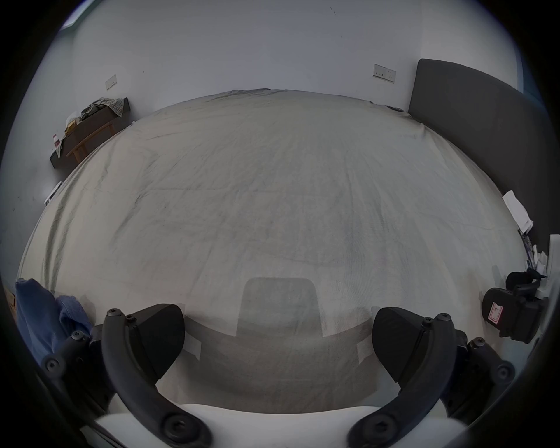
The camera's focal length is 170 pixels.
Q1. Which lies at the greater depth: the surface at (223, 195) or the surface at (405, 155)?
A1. The surface at (405, 155)

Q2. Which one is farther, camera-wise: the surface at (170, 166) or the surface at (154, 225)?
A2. The surface at (170, 166)

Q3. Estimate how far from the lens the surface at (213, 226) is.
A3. Roughly 12.6 centimetres

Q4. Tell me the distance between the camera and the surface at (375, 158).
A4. Roughly 21.1 centimetres

